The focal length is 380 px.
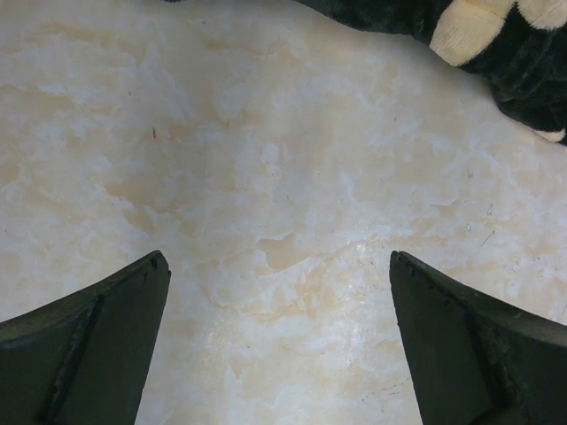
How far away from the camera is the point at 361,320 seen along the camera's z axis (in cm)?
32.4

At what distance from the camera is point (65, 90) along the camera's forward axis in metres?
0.275

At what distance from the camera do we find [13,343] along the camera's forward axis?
0.063 meters

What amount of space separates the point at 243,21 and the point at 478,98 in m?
0.208

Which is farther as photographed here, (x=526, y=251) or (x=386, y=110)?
(x=526, y=251)

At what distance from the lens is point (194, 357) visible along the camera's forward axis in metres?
0.304

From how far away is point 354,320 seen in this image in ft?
1.060

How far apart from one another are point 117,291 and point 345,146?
0.796 feet

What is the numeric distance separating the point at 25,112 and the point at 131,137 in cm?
7.6

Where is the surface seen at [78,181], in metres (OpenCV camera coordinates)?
(-0.152, -0.023, 0.280)

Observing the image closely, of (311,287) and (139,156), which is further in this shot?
(311,287)

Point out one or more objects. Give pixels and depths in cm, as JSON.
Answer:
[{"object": "black blanket", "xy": [534, 53], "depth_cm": 24.5}]

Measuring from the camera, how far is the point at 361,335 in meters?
0.325

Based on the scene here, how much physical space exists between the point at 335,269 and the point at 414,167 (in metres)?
0.108

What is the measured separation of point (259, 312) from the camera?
12.20 inches

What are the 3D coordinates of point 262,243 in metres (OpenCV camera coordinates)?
(-0.017, 0.025, 0.307)

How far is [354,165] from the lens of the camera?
31.5cm

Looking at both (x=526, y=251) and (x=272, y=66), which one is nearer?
(x=272, y=66)
